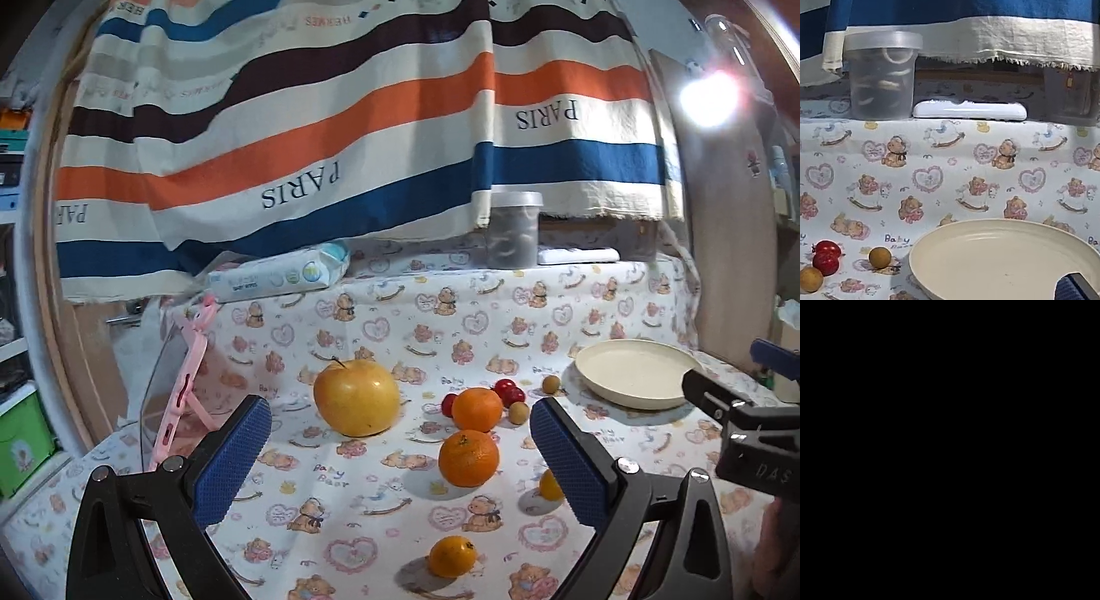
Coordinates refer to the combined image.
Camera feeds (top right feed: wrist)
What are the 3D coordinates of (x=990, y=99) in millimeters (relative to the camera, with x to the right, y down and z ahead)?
(64, -81, 517)

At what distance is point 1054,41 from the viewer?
0.345 metres

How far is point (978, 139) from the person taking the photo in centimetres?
38.9

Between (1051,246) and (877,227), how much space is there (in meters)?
0.212

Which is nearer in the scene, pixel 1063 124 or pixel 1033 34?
pixel 1033 34

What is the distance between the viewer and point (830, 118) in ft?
1.417

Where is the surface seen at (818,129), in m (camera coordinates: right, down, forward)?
(-0.155, -0.027, 0.370)

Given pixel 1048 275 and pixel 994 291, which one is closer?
pixel 994 291

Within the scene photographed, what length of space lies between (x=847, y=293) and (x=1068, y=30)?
35.8 centimetres

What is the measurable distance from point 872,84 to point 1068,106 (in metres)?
0.248

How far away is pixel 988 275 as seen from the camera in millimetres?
307

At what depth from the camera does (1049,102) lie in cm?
43.7

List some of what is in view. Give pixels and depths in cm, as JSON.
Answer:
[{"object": "cream plate", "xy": [1008, 271], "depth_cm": 31.3}, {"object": "grey lidded tub", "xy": [883, 75], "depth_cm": 37.7}]

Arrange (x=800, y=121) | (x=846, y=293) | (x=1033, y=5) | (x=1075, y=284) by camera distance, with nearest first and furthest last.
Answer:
(x=1075, y=284) < (x=846, y=293) < (x=1033, y=5) < (x=800, y=121)

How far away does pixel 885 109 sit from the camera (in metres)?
0.390

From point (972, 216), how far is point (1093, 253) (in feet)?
0.522

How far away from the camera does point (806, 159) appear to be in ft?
1.225

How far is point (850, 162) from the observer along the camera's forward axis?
1.245ft
